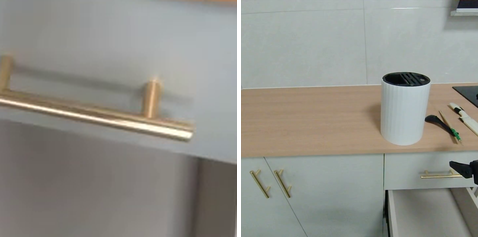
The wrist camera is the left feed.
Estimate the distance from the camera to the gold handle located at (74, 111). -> 12 in
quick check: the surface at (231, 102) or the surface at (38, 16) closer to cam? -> the surface at (38, 16)
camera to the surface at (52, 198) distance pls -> 22 in
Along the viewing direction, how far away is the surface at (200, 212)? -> 22 in
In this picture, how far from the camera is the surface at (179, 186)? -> 23 in
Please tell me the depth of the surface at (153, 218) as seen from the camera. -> 22 in
